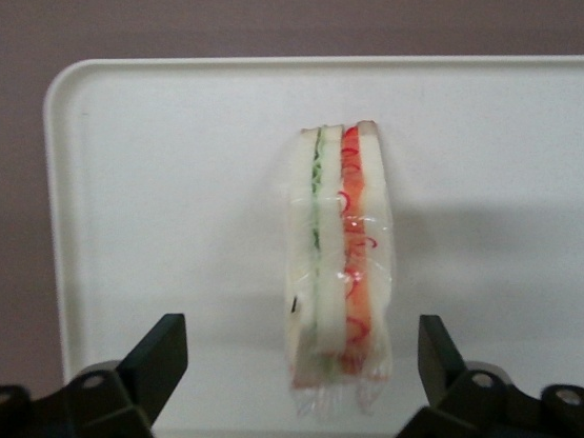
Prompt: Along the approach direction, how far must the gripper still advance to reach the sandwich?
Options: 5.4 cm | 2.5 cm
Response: 2.5 cm

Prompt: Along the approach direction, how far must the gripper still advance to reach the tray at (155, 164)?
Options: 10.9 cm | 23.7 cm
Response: 10.9 cm

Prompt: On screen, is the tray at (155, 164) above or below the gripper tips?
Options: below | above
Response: above

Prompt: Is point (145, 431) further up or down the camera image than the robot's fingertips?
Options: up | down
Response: down

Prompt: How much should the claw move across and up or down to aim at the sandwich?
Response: right: 1.4 cm, then up: 1.7 cm

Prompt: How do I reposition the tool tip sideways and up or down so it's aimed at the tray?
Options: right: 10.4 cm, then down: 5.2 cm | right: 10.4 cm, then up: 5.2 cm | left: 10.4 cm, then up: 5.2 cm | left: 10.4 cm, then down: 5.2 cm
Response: left: 10.4 cm, then up: 5.2 cm

